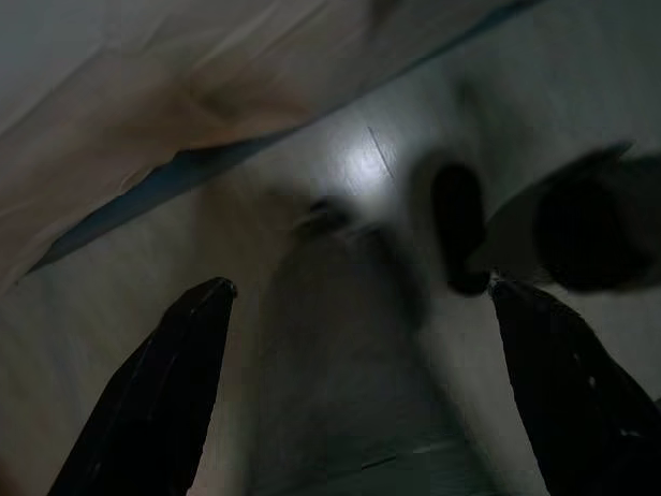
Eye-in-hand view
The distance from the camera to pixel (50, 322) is 24.9 inches.
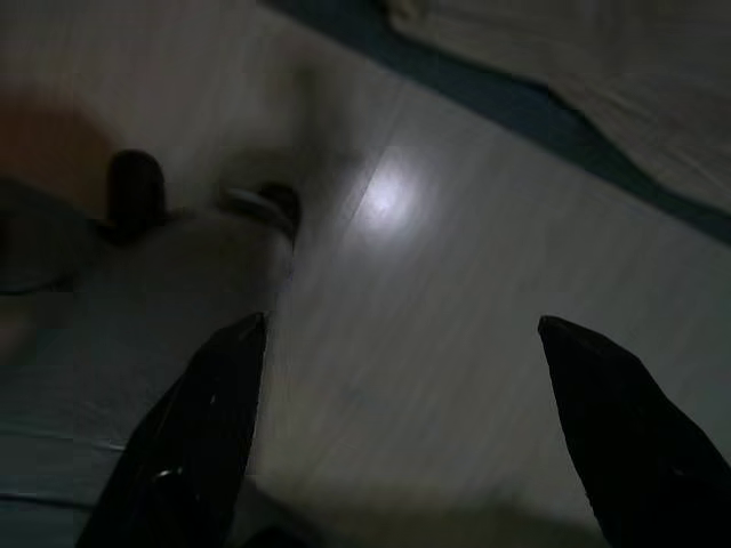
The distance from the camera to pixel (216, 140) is 22.3 inches.
